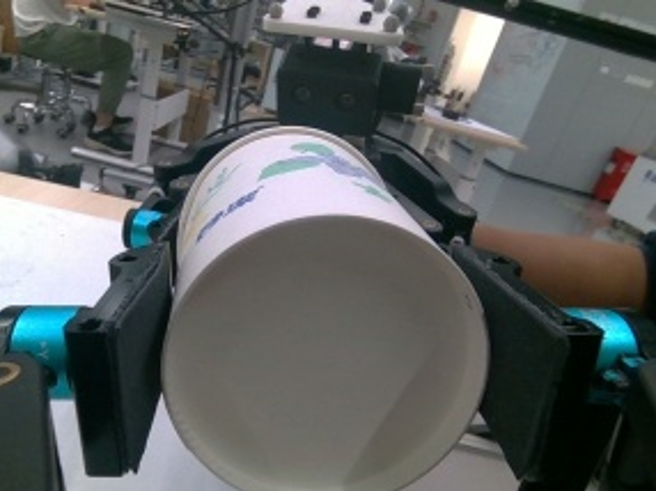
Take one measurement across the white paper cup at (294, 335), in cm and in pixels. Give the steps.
Actual size ~ 5.2 cm
Endpoints: (180, 433), (419, 230)
Apparent size = sqrt((419 - 180)**2 + (433 - 230)**2) = 314 px
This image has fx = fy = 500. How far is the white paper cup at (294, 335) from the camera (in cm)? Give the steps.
Depth = focal length * actual size / apparent size = 500 * 5.2 / 314 = 8.3 cm
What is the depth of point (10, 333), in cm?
7.9
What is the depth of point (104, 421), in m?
0.075
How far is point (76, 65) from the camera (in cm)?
275.9
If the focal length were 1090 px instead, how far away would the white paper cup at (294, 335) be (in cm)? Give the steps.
Depth = focal length * actual size / apparent size = 1090 * 5.2 / 314 = 18.1 cm
